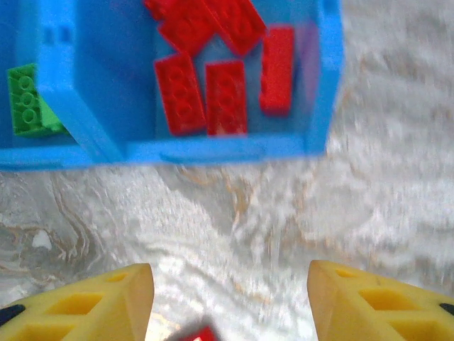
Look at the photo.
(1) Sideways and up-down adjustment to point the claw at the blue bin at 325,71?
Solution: right by 4.7cm, up by 5.8cm
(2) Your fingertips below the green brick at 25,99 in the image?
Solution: yes
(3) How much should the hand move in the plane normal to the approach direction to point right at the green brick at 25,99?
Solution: left by 18.9cm, up by 2.3cm
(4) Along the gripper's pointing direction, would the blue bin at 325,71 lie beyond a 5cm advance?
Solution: yes
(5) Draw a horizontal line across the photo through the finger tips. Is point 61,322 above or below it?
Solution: below
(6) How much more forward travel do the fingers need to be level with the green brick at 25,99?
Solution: 19.2cm
